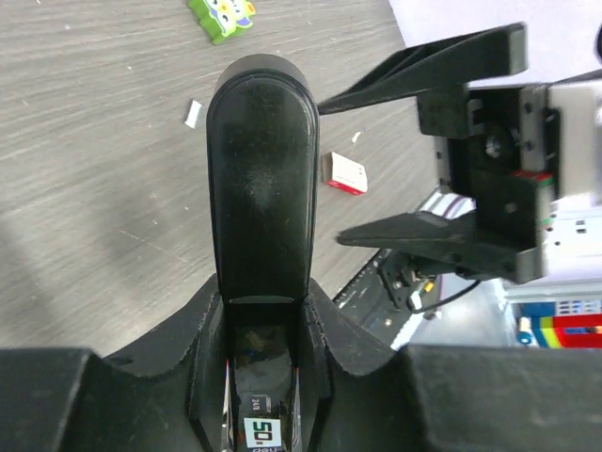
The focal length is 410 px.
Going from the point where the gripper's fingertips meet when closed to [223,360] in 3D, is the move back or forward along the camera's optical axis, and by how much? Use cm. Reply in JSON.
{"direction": "back", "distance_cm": 3.7}

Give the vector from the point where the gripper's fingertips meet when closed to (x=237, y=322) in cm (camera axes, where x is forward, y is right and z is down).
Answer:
(-3.2, -0.3, 0.9)

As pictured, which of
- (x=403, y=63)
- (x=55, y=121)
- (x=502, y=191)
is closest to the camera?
(x=502, y=191)

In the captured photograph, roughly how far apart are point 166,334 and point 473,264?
0.219 m

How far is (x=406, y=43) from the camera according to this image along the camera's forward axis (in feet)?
2.594

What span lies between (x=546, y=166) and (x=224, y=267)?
0.616 feet

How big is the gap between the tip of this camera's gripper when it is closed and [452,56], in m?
0.158

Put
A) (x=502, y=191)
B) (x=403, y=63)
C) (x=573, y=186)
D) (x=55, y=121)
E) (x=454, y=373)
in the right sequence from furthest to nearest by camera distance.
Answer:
1. (x=55, y=121)
2. (x=403, y=63)
3. (x=502, y=191)
4. (x=573, y=186)
5. (x=454, y=373)

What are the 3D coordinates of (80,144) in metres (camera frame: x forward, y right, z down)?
(0.298, -0.169, -0.063)

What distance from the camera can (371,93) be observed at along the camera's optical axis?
246 mm

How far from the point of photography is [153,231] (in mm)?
331

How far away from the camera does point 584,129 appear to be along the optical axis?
19.1cm

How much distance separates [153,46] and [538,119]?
31.6 cm

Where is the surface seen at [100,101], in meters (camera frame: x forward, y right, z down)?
(0.316, -0.163, -0.101)

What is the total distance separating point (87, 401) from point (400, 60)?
0.934 ft

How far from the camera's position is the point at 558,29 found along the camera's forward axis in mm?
673

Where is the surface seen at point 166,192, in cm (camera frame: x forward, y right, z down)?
(34.7, -11.7, -2.9)

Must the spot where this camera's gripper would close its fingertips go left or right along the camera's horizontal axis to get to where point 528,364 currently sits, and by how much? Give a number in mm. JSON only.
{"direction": "right", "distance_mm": 34}

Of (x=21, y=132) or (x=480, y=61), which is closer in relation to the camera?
(x=480, y=61)

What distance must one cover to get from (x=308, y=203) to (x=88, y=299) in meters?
0.244

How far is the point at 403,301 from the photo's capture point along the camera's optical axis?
0.586m

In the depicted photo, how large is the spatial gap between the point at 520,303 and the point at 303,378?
964 millimetres

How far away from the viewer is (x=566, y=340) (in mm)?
879

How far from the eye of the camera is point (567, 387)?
33mm

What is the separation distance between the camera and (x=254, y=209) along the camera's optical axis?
10.3cm

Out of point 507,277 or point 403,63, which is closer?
point 507,277
